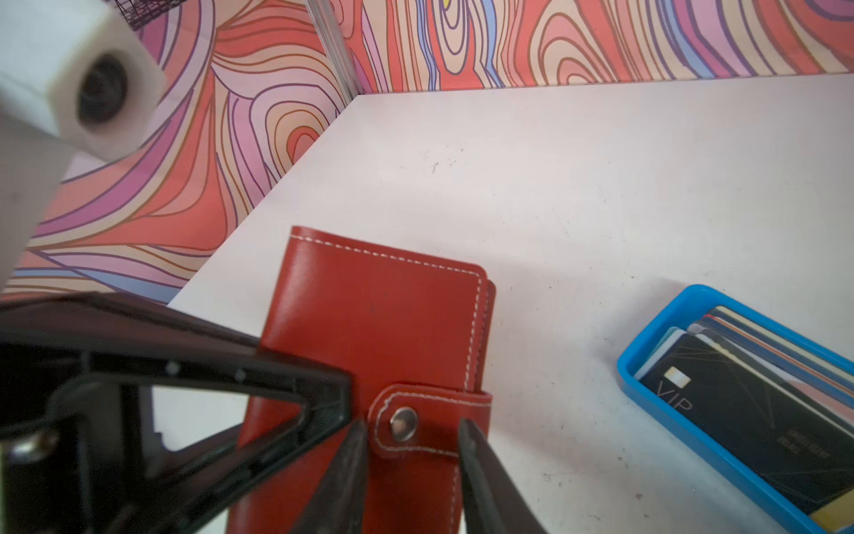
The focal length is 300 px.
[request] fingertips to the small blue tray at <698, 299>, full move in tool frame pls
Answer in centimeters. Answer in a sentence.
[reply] Move the gripper 21.0 centimeters to the right, 3.0 centimeters down and 11.7 centimeters forward.
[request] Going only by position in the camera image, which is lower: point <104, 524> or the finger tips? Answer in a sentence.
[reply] Point <104, 524> is lower in the camera image.
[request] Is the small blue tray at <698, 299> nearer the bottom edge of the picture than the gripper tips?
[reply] No.
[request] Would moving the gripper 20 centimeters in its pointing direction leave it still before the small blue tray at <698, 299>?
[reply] no
